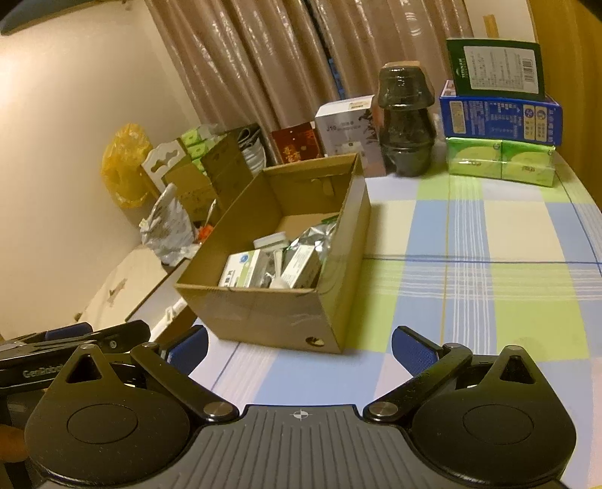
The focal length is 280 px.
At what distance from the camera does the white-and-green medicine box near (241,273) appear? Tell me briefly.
427 millimeters.
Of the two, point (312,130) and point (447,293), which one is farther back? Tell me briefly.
Point (312,130) is deeper.
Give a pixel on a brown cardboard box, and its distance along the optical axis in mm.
(271,316), 325 millimeters
